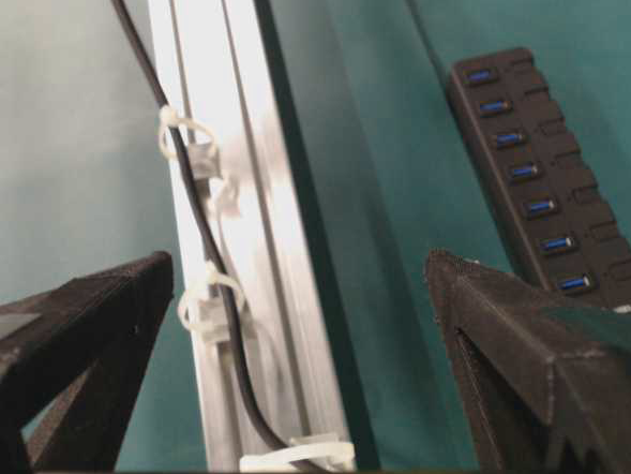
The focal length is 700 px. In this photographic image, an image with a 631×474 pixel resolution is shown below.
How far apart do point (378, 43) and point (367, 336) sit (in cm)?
17.8

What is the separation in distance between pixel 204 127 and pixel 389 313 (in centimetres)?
13.1

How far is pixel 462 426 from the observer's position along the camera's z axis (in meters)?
0.307

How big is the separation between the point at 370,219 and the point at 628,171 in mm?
140

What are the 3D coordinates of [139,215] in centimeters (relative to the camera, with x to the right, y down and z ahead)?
(-9.4, -1.2, 37.1)

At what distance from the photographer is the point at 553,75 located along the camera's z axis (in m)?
0.399

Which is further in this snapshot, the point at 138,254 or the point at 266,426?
the point at 138,254

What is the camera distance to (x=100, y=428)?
4.70 inches

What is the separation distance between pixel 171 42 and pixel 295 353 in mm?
193

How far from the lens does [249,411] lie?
28.6 cm

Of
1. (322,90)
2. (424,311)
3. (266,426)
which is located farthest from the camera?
(322,90)

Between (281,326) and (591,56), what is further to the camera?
(591,56)

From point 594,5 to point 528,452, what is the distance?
373mm

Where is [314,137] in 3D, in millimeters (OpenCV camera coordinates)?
(-1, -54, 378)

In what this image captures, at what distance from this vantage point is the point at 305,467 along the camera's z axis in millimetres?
270

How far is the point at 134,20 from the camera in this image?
43.6 cm

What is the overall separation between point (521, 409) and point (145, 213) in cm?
28.4

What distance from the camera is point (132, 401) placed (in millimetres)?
135

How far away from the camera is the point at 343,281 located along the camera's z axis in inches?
13.43

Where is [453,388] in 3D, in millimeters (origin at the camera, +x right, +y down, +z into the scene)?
(62, 68, 314)

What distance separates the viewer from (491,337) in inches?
4.54

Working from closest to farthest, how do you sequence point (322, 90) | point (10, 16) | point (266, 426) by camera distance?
point (266, 426) → point (322, 90) → point (10, 16)
